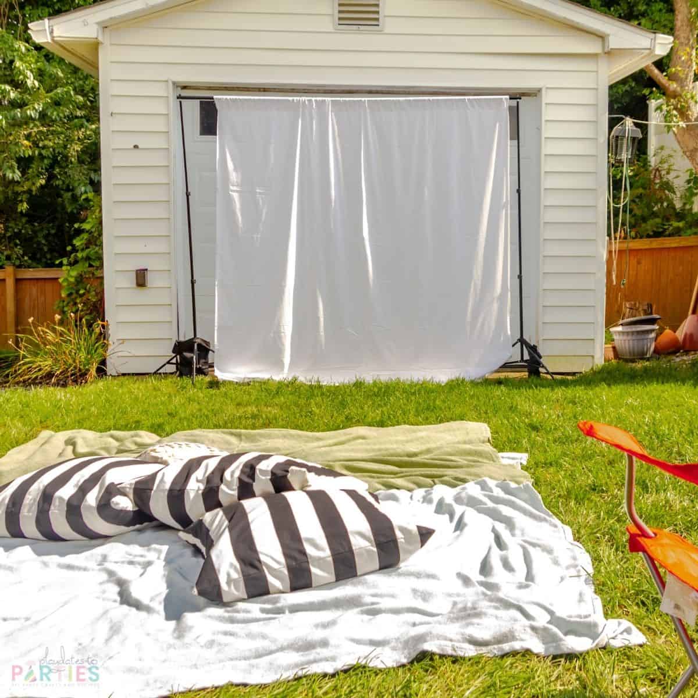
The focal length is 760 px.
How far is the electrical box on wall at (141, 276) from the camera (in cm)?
624.6
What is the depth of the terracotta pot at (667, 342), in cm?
768.4
